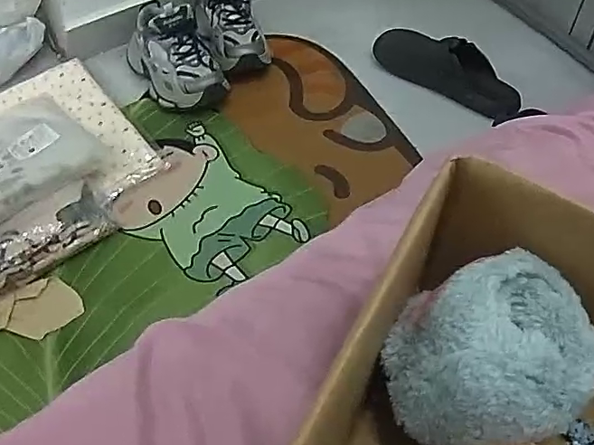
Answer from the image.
With x increasing rightward, is the step dx from the image centre to the fluffy plush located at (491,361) positive?
Answer: Yes
Would a gripper nudging the fluffy plush straight to the image's vertical midline push it left or right?
Answer: Left
